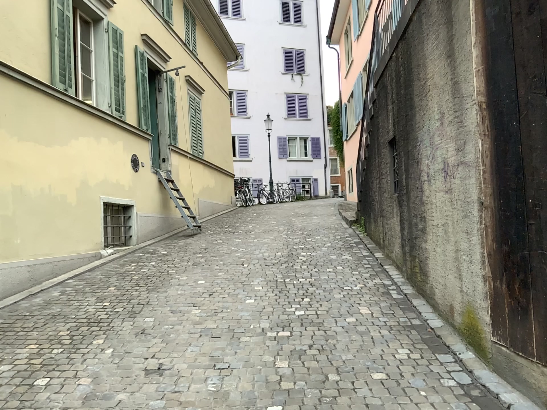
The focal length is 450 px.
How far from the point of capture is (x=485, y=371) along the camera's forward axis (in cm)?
306

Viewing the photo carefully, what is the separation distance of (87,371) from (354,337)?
2.08 meters

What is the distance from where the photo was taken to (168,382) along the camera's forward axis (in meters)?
3.06

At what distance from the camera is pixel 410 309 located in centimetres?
446

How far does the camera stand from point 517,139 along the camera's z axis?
265cm

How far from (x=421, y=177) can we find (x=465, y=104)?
132cm

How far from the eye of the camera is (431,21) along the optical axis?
13.1 feet

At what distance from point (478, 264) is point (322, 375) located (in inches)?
52.3

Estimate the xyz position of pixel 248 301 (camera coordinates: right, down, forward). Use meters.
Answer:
(-0.23, 1.03, 4.86)

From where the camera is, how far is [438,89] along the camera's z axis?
12.6 ft

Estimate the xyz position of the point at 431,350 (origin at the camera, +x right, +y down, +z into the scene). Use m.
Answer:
(1.25, 1.12, 3.50)

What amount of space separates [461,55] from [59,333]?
3996 millimetres

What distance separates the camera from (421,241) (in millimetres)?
4594

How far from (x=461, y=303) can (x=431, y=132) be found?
5.01 feet

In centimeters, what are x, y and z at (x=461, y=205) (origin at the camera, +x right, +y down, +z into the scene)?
(144, 0, 340)

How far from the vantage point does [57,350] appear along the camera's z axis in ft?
11.9

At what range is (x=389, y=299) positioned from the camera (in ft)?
15.8
